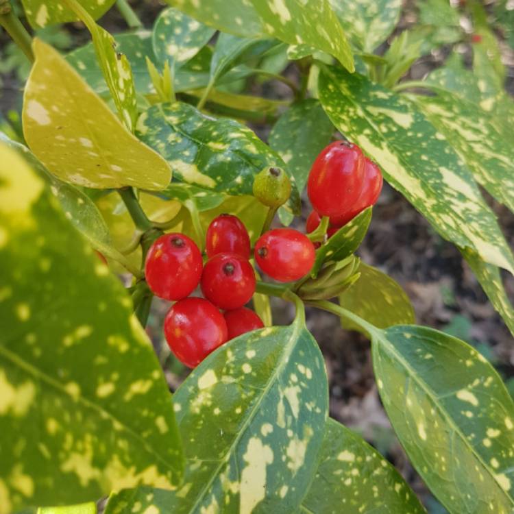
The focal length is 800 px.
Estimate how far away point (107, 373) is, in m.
0.12
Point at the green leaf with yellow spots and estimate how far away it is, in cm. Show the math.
Pixel: (207, 149)
Endpoints: (139, 118), (297, 190)
Apparent size = √((297 - 139)² + (190 - 118)²) = 174 px
Physical size ≈ 4.2 cm
Distance from the camera = focal length × physical size / apparent size = 800 × 4.2 / 174 = 19.3 cm
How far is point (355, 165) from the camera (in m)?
0.19
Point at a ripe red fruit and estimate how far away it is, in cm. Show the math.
Pixel: (336, 179)
Endpoints: (324, 215), (348, 142)
Apparent size = √((348 - 324)² + (215 - 142)²) = 77 px
Physical size ≈ 1.8 cm
Distance from the camera = focal length × physical size / apparent size = 800 × 1.8 / 77 = 18.7 cm
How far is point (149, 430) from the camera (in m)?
0.13
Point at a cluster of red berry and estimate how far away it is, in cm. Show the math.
Pixel: (233, 252)
Endpoints: (165, 324), (366, 160)
Apparent size = √((366 - 165)² + (324 - 160)²) = 259 px
Physical size ≈ 6.1 cm
Distance from the camera = focal length × physical size / apparent size = 800 × 6.1 / 259 = 18.8 cm
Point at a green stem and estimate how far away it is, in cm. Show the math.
Pixel: (345, 314)
Endpoints: (306, 301), (377, 331)
Apparent size = √((377 - 306)² + (331 - 301)²) = 77 px
Physical size ≈ 2.0 cm
Distance from the camera = focal length × physical size / apparent size = 800 × 2.0 / 77 = 20.8 cm
